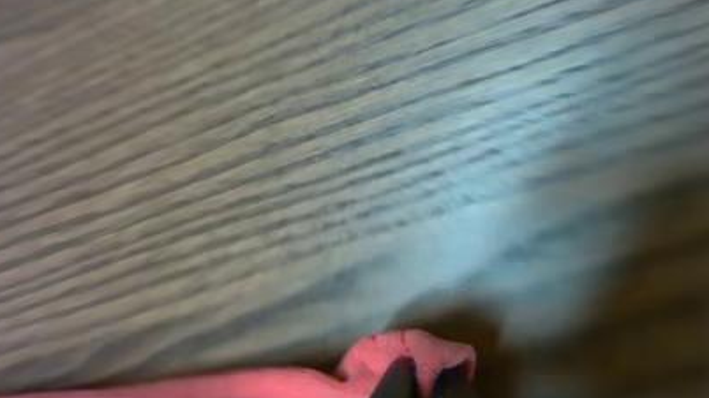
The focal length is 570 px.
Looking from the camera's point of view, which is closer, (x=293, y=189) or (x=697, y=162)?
(x=697, y=162)

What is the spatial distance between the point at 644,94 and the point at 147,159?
0.112m

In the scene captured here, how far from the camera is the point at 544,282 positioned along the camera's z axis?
0.108 metres

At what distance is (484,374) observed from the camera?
11.3cm

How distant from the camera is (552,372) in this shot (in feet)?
0.354

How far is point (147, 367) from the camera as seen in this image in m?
0.145

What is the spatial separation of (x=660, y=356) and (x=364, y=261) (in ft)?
0.199

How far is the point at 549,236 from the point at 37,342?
0.132m

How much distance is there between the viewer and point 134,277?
0.146 metres

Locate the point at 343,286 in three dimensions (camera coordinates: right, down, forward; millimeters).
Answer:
(-2, 19, 125)

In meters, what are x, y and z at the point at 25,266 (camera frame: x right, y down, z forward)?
(-0.084, 0.017, 0.159)

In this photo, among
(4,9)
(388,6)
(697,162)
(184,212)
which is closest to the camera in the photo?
(697,162)

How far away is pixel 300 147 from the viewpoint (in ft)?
0.419

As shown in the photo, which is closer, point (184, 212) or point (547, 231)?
point (547, 231)

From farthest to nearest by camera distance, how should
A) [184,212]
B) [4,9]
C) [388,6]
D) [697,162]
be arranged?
[4,9], [184,212], [388,6], [697,162]

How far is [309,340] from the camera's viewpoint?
0.128m

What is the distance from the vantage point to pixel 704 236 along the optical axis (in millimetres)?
97

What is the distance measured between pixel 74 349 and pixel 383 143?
0.315 feet

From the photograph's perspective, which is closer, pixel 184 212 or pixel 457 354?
pixel 457 354

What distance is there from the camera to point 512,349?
0.364ft

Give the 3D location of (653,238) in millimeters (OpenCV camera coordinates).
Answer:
(56, 7, 100)

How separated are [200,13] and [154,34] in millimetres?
13

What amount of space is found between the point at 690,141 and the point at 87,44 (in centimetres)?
14.1
